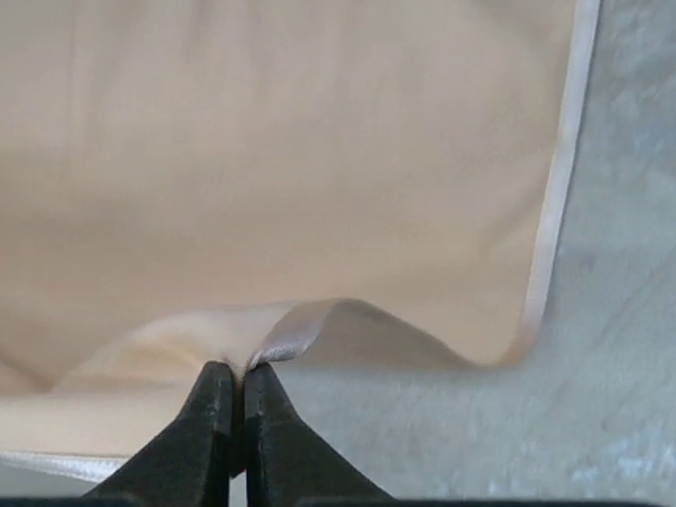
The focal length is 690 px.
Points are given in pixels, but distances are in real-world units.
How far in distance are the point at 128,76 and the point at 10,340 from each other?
0.151 meters

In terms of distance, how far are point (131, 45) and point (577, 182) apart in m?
0.214

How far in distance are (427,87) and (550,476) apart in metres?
0.175

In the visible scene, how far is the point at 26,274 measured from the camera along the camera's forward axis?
0.368 metres

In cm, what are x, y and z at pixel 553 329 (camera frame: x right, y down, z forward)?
(8.8, 3.2, 29.7)

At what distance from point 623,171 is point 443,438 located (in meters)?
0.135

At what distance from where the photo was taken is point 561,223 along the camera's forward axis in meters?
0.292

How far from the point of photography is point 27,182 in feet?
1.188

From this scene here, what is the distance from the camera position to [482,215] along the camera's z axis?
11.81 inches

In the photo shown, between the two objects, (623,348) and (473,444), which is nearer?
(623,348)

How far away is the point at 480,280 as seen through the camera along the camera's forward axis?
30.3 cm

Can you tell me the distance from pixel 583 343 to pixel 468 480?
80 millimetres

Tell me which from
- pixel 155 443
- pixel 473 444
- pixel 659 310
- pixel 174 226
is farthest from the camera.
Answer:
pixel 174 226

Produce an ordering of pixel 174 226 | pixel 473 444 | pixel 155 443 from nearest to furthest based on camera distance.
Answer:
pixel 155 443, pixel 473 444, pixel 174 226

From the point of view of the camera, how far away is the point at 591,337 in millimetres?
294

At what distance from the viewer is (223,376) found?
0.128 meters

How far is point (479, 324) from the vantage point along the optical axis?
1.001 feet

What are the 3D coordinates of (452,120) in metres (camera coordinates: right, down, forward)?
(0.046, -0.055, 0.299)

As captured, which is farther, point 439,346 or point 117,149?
point 117,149

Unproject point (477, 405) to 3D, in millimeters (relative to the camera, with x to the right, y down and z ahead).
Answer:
(61, 67, 310)

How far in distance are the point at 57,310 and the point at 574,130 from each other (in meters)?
0.270

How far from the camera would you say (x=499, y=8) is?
0.950 feet

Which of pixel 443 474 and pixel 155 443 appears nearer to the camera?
pixel 155 443
